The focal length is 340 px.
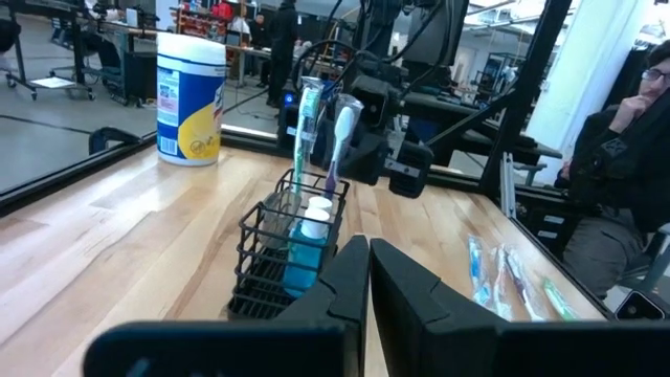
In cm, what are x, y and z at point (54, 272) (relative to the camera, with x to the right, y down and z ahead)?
(-29.1, 8.3, 34.5)

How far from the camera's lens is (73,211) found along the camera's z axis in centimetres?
44.1

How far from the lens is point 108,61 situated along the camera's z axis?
12.848 feet

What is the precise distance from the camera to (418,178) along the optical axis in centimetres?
40.9

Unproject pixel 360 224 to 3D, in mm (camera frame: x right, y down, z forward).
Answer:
(38, 55, 575)

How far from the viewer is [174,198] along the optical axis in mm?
526

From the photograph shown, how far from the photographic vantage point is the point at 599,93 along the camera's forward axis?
3.095 meters

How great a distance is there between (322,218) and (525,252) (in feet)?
1.458

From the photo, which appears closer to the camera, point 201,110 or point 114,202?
point 114,202

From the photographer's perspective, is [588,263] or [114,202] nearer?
[114,202]

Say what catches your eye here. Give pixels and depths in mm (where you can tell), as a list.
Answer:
- black mesh holder [283, 251]
- white lid [191, 48]: 568 mm
- person [628, 157]

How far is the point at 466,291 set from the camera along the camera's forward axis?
0.453m

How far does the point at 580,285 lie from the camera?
0.532m

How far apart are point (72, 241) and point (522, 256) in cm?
66.5

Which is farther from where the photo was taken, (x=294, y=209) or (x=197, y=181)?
(x=197, y=181)

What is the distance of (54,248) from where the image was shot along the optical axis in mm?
374

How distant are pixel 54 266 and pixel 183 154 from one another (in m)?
0.321

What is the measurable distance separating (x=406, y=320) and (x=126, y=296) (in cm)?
35.8
